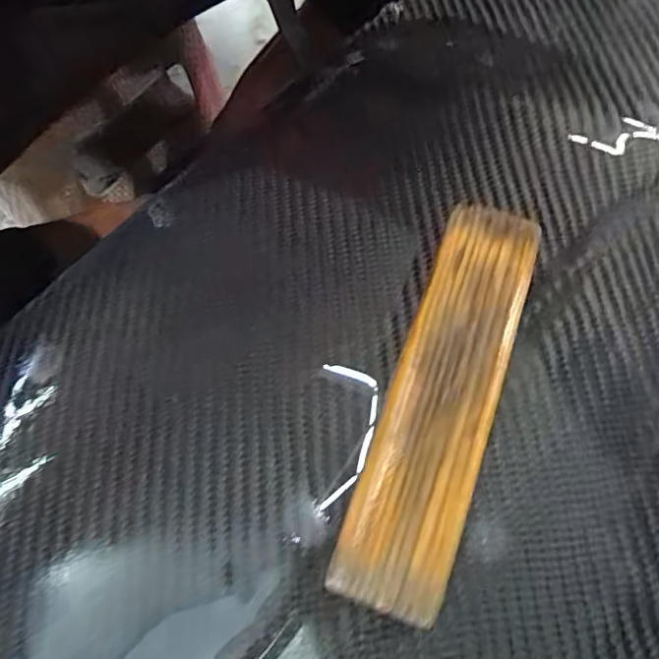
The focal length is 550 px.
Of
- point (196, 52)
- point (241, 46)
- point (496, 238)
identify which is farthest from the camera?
point (241, 46)

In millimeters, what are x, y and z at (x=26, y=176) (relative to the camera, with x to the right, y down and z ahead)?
(-274, -138, 494)

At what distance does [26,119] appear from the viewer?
1.255ft

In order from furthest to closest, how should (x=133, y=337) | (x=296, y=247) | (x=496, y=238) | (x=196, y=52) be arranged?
(x=196, y=52) → (x=296, y=247) → (x=133, y=337) → (x=496, y=238)

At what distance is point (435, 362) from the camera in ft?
0.645

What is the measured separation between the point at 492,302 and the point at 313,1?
389 mm

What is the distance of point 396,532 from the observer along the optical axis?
0.175 m

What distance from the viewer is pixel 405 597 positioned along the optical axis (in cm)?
16.9

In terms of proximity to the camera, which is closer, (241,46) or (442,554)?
(442,554)

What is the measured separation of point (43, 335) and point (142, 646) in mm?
141

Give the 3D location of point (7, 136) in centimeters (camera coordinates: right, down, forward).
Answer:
(-21.8, -13.1, 37.0)

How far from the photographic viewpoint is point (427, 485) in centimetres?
18.1

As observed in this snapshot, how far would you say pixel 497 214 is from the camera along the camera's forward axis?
222 millimetres

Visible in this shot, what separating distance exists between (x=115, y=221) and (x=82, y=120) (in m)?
0.108

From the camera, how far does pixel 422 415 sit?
18.9 cm

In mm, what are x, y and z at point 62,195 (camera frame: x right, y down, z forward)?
(-250, -126, 513)

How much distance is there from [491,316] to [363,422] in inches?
4.45

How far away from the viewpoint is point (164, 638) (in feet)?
0.576

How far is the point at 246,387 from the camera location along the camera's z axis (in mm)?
314

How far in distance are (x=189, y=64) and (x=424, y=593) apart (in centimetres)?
53.0

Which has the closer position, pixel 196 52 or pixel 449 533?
pixel 449 533

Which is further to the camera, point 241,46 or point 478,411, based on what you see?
point 241,46

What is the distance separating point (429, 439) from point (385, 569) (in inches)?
1.73
